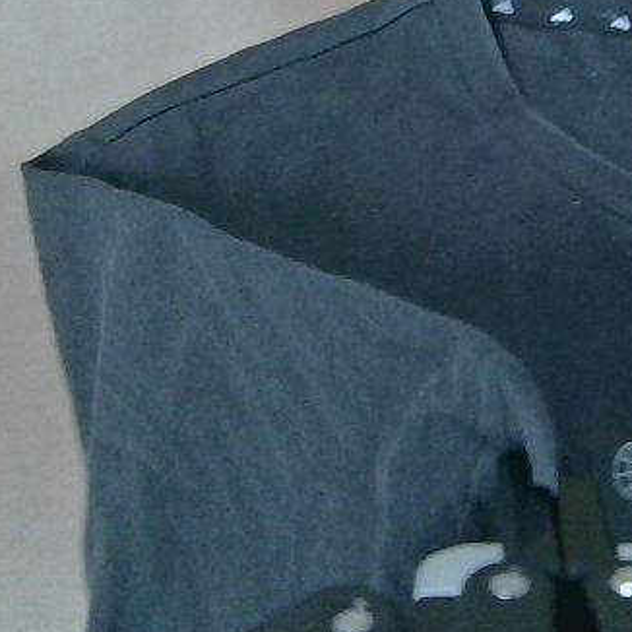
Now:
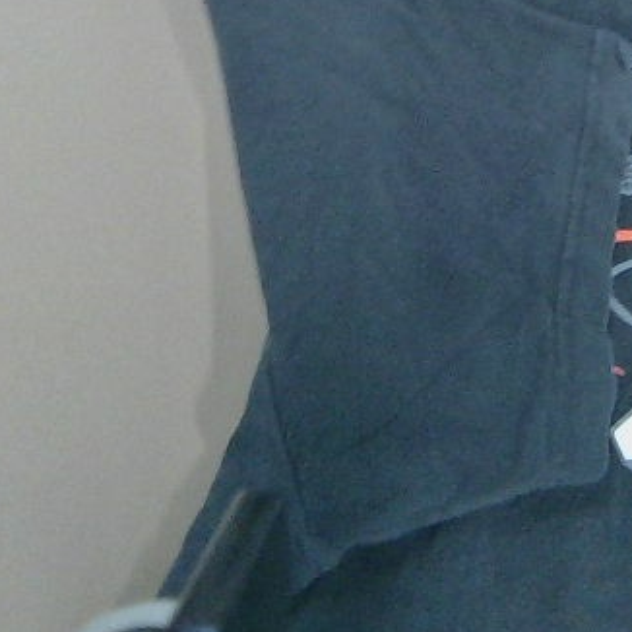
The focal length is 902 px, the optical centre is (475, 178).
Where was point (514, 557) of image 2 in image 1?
out of view
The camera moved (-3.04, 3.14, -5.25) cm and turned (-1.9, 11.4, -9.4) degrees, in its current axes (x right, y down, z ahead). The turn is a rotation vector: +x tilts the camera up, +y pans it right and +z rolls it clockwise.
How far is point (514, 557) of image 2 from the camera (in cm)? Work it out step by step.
Match in image 1: out of view, so can't triangulate
Depth by eye ≈ 31.0 cm
